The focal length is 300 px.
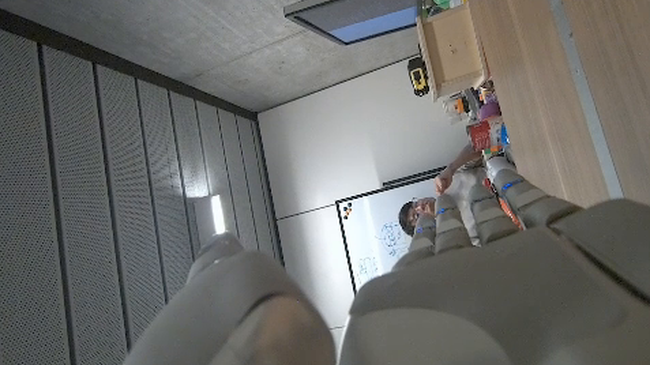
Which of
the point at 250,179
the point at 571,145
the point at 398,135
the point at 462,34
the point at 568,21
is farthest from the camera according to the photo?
the point at 250,179

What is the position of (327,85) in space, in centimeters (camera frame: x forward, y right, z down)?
(241.9, 3.6, -71.8)

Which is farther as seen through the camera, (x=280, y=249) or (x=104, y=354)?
(x=280, y=249)

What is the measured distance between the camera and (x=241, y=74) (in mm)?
2064

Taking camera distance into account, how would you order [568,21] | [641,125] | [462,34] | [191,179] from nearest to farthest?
[641,125], [568,21], [462,34], [191,179]

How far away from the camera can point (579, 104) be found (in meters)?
0.215

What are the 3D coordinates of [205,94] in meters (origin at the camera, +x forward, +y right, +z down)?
(2.213, -0.808, -0.562)

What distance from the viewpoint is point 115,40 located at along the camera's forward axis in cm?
157.2

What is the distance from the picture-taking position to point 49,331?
48.09 inches

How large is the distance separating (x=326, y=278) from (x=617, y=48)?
7.583 ft

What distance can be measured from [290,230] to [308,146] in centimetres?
64.1

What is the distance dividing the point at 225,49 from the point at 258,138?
0.937 meters

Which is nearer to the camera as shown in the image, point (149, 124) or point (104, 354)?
point (104, 354)

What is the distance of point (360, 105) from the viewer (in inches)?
91.31

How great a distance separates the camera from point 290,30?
5.559 ft

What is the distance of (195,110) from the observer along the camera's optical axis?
209.3cm

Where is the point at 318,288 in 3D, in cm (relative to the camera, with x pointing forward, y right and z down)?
(236.4, -3.5, 74.3)

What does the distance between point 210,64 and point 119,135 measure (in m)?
0.608

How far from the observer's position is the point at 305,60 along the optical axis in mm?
2023

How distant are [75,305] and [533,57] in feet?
5.347

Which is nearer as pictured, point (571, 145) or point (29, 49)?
point (571, 145)

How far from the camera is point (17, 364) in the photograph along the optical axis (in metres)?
1.131

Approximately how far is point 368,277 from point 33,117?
5.785 feet
